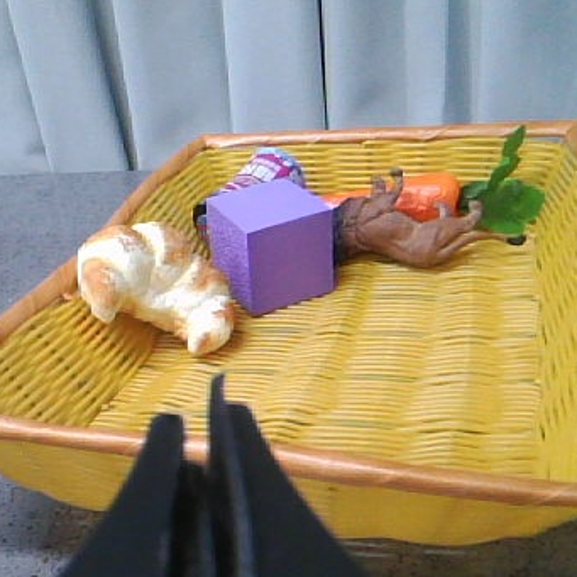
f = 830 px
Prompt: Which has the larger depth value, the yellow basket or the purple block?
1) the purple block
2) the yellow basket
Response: 1)

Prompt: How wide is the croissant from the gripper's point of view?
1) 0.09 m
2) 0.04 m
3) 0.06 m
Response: 3)

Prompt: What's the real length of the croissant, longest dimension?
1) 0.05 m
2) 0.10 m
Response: 2)

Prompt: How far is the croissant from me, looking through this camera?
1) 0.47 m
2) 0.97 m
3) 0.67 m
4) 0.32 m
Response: 1)

